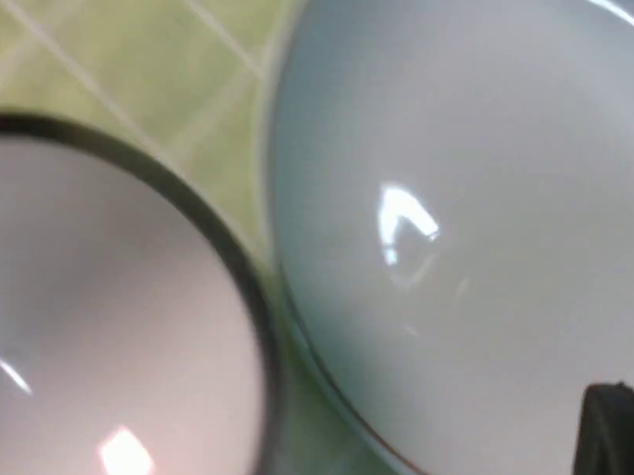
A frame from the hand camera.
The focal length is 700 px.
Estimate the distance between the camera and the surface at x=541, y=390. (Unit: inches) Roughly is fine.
8
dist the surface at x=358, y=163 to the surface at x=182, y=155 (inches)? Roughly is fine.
2
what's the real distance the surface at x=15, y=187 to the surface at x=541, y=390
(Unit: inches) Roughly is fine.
6
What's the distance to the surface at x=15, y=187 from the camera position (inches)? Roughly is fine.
7
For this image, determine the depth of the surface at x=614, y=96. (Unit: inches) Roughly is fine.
8
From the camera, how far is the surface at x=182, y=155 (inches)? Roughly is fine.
8
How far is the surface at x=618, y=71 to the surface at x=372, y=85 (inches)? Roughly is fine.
3
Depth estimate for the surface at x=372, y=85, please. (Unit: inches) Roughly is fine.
8
